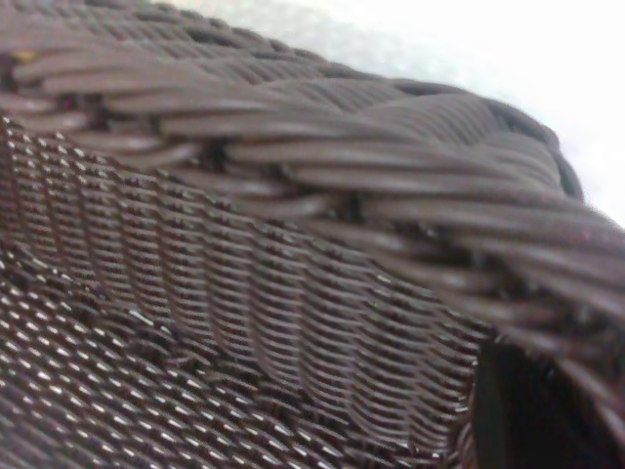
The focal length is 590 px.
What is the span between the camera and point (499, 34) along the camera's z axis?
7.93 inches

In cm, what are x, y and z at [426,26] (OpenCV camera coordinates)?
(4.2, -7.6, 21.3)

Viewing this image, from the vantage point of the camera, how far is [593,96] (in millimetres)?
191

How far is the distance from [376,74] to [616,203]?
9.4cm

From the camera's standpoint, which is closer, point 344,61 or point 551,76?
point 551,76

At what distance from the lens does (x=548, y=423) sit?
93 millimetres

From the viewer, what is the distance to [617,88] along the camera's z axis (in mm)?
188

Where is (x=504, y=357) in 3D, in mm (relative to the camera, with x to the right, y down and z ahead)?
(38, 23, 114)

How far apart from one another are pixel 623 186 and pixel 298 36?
0.431 ft

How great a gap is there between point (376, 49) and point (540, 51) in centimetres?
5.8

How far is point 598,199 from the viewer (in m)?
0.197

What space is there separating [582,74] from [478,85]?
3.3 centimetres

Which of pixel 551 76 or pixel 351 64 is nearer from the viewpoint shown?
pixel 551 76

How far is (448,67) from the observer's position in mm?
211

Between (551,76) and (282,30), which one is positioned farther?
(282,30)

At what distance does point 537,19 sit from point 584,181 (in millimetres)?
55

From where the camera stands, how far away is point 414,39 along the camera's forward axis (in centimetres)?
21.6

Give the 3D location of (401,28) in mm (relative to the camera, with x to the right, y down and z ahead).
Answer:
(34, -77, 217)

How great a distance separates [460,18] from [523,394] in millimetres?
148

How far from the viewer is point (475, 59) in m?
0.207

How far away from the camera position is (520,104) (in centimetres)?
20.2
